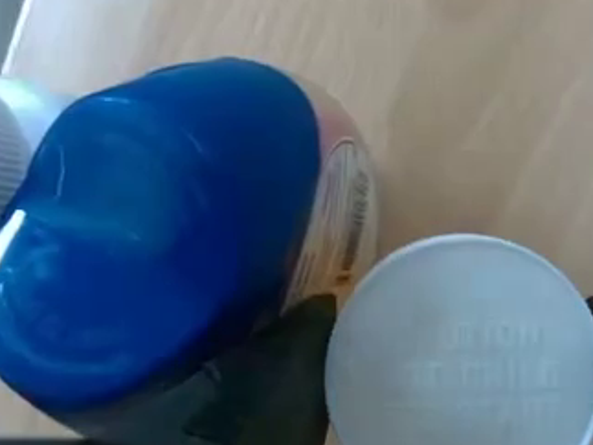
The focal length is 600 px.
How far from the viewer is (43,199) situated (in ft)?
0.299

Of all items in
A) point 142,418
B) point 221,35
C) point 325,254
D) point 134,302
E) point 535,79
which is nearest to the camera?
point 142,418

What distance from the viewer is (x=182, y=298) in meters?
0.088

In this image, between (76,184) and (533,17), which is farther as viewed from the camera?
(533,17)

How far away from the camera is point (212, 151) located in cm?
9.0

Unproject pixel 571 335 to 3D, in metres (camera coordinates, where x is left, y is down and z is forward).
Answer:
(-0.042, 0.017, 0.085)

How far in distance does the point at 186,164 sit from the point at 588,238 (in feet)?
0.339

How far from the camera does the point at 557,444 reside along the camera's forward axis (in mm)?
83

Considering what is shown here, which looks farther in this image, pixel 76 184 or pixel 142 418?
pixel 76 184

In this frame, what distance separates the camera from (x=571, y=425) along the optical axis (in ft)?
0.273

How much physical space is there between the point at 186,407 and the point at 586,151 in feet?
0.392

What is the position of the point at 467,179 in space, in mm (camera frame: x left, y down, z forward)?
(-44, -11, 149)

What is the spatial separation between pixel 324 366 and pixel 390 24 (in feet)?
0.337

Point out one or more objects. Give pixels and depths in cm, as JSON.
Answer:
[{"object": "grey-white cap", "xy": [465, 374], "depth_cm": 8.8}]

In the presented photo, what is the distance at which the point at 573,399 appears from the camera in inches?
3.29

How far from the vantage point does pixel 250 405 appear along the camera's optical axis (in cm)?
6.8

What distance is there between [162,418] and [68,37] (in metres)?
0.155

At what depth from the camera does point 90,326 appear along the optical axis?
89mm
